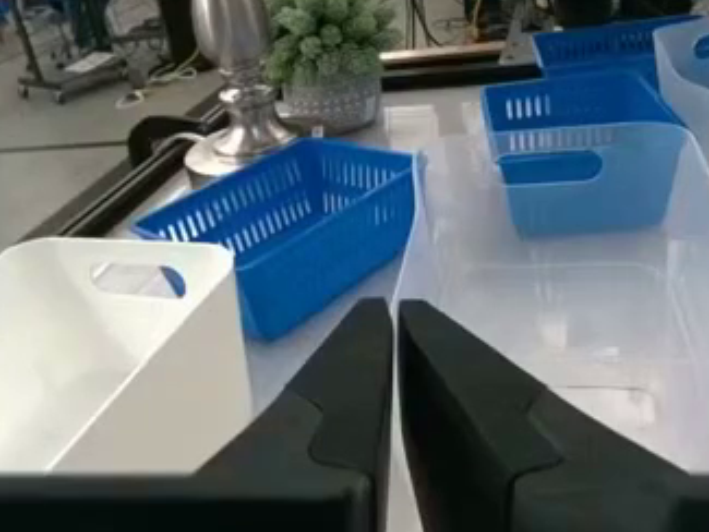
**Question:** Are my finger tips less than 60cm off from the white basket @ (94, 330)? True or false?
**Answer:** True

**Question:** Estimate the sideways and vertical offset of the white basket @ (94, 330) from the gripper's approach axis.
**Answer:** Left 14.3cm; down 14.7cm

